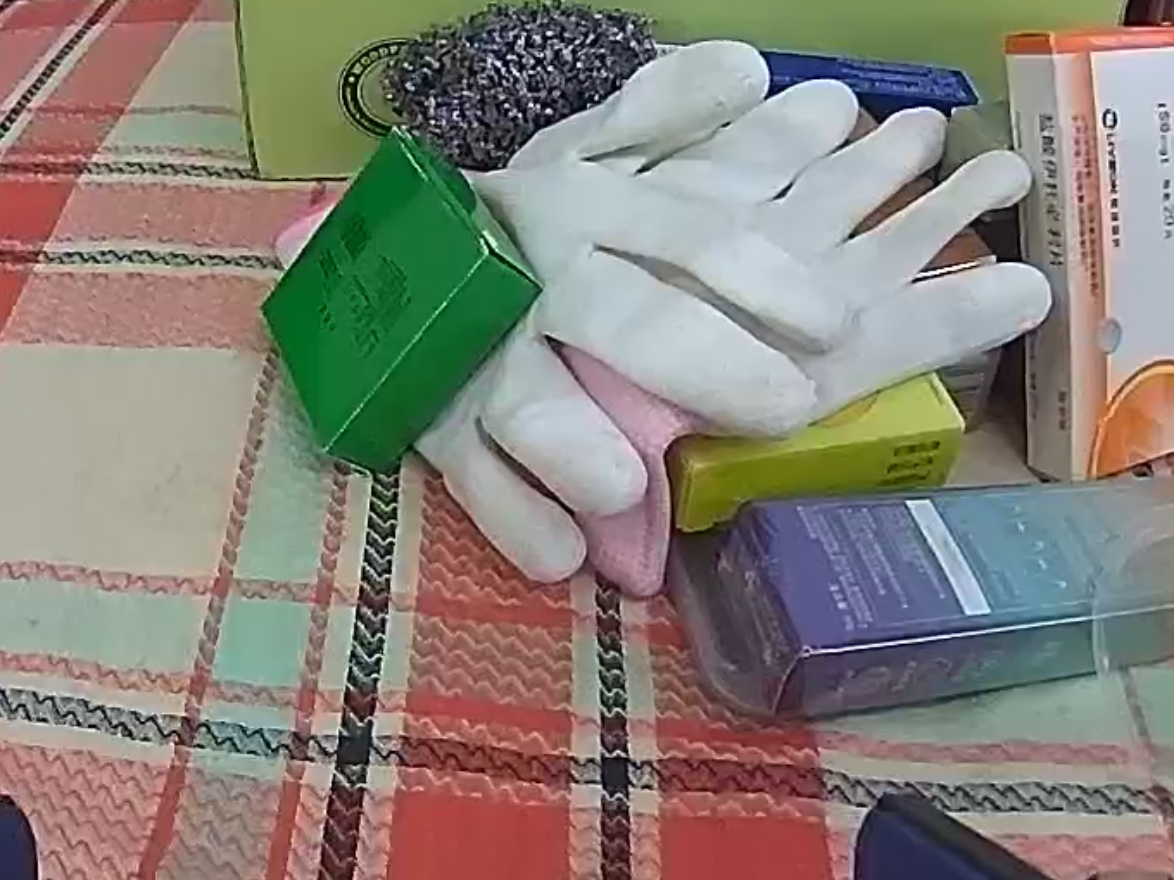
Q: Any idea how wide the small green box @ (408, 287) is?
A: 6.4 centimeters.
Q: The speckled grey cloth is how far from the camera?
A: 32.7 centimeters.
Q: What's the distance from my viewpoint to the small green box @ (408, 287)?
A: 29.0 centimeters.
